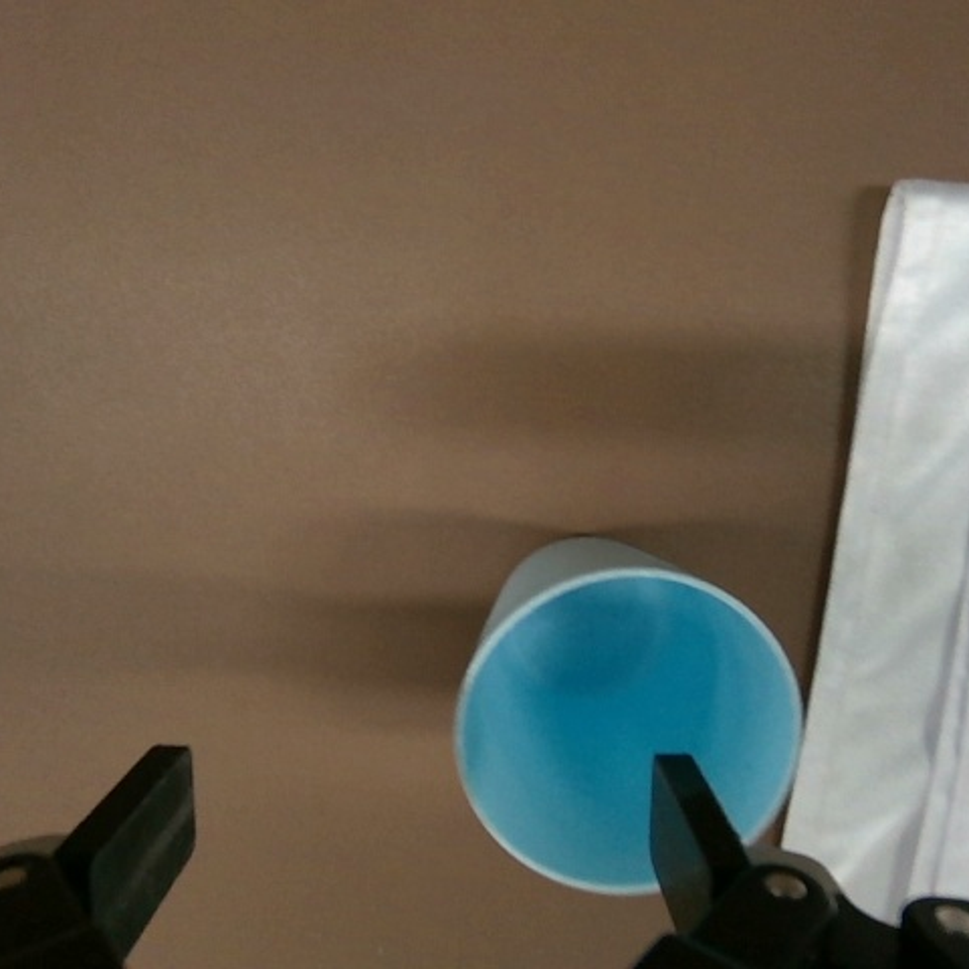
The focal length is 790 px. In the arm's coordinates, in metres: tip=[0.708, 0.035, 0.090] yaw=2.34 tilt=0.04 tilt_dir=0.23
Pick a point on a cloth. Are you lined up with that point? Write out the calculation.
Cloth: pixel (957, 762)
Going straight down, the gripper lands at: (446, 650)
Error right in the picture ~ 0.168 m
Error up in the picture ~ -0.040 m
Picture right, in the arm's axes = (cos(yaw), sin(yaw)) = (cos(2.34), sin(2.34)) = (-0.696, 0.718)
Picture up, in the arm's axes = (-sin(yaw), cos(yaw)) = (-0.718, -0.696)
Move = error right * picture right + error up * picture up = 0.168 * (-0.696, 0.718) + (-0.040) * (-0.718, -0.696) = (-0.088, 0.148) m
Goal = tip + move = (0.708, 0.035) + (-0.088, 0.148) = (0.620, 0.183) m
Distance to move = sqrt((-0.088)**2 + 0.148**2) = 0.172 m
Lined up (within 0.02 m)? 0.172 >= 0.02, so no
